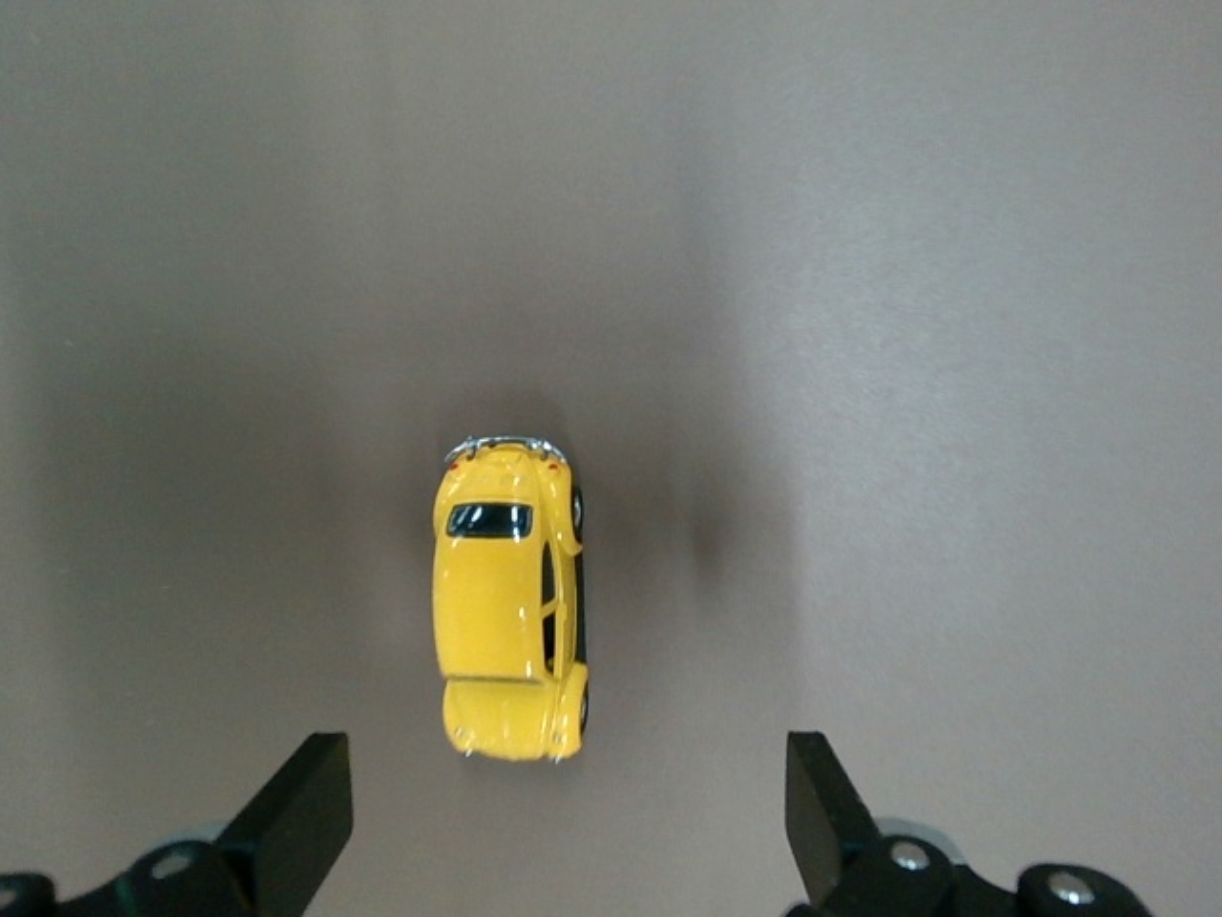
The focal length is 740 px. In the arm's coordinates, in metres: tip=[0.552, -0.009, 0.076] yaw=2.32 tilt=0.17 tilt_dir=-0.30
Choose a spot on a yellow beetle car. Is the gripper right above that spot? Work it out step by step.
Yellow beetle car: at (506, 511)
Where the gripper would land: (626, 604)
Offset right in the picture ≈ -0.033 m
Offset up in the picture ≈ 0.038 m
Picture right, in the arm's axes = (cos(yaw), sin(yaw)) = (cos(2.32), sin(2.32)) = (-0.681, 0.732)
Picture up, in the arm's axes = (-sin(yaw), cos(yaw)) = (-0.732, -0.681)
Move = offset right * picture right + offset up * picture up = -0.033 * (-0.681, 0.732) + 0.038 * (-0.732, -0.681) = (-0.005, -0.050) m
Target = tip + move = (0.552, -0.009) + (-0.005, -0.050) = (0.547, -0.059) m
Length of the move = sqrt((-0.005)^2 + (-0.050)^2) = 0.050 m
Lined up (within 0.02 m)? 0.050 >= 0.02, so no
